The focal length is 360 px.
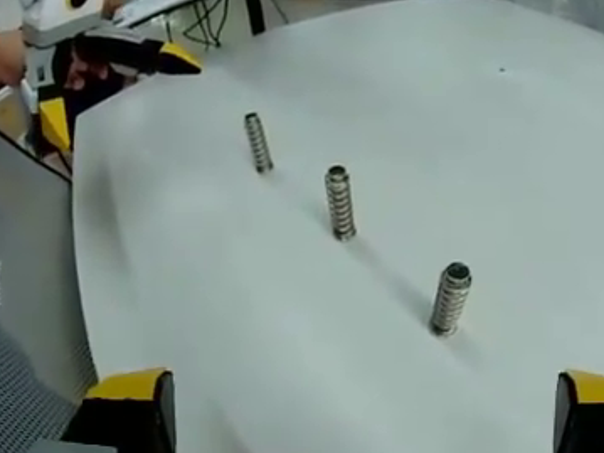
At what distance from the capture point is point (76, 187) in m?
0.386

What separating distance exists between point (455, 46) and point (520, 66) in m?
0.124

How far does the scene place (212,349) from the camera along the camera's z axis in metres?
0.210

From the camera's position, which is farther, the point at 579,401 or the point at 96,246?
the point at 96,246

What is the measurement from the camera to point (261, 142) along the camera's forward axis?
314mm

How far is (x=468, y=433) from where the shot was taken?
14.5cm

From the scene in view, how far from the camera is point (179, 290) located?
9.73 inches

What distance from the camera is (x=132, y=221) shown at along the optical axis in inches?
12.36

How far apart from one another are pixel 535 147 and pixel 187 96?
1.581 ft

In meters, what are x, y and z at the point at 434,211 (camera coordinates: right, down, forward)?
(0.101, -0.012, 0.258)

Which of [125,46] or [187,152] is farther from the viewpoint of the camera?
[187,152]

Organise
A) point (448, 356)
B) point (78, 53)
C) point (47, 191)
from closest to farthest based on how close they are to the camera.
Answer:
point (448, 356), point (78, 53), point (47, 191)

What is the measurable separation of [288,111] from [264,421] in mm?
338

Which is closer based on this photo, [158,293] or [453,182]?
[158,293]

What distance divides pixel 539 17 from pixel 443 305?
0.990 meters

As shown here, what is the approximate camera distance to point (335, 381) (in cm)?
18.2

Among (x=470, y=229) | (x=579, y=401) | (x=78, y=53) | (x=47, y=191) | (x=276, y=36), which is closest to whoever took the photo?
(x=579, y=401)

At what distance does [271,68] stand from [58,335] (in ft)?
1.560

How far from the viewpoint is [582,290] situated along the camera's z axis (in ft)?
0.596

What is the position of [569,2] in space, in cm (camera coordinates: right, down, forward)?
(75.4, -67.0, 66.6)

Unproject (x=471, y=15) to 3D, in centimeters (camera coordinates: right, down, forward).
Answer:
(39.3, -51.5, 68.1)

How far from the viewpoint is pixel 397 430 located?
0.156m

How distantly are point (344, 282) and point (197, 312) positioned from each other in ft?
0.332
